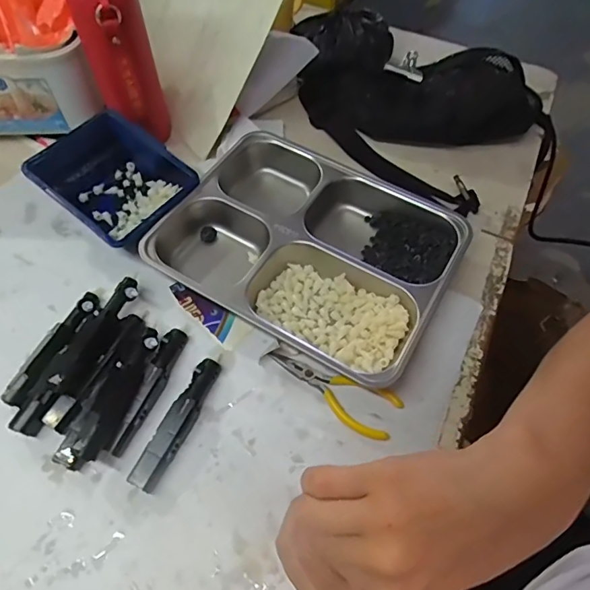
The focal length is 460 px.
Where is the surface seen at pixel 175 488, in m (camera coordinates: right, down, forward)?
(-0.101, 0.164, 0.387)

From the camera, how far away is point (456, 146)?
1.884ft

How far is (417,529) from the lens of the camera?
0.662ft

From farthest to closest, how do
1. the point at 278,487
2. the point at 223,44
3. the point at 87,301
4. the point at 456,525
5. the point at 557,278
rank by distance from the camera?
the point at 557,278 > the point at 223,44 > the point at 87,301 > the point at 278,487 > the point at 456,525

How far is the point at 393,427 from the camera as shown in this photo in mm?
403

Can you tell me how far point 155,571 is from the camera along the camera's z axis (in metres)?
0.360

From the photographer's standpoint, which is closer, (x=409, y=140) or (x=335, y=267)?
(x=335, y=267)

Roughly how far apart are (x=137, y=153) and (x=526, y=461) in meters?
0.476

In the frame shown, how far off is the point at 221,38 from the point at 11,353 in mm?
406

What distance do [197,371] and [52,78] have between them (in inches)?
13.79

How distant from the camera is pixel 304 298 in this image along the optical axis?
1.496 feet

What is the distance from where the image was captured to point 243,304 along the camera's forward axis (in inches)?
16.50

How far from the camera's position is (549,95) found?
2.031ft

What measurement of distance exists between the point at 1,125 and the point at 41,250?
0.172 m

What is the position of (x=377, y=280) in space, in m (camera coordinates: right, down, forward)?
(0.079, -0.014, 0.440)

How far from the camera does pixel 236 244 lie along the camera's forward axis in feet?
1.629

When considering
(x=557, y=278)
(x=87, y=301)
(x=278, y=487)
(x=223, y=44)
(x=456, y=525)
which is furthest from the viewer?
(x=557, y=278)

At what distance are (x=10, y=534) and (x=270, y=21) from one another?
1.738 feet

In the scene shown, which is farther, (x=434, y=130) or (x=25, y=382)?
(x=434, y=130)

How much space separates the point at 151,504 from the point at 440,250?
0.358 meters

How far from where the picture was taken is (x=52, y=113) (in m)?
0.522

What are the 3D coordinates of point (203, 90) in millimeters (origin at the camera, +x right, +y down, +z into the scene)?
(-108, -241, 540)

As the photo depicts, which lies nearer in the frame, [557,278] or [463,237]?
[463,237]
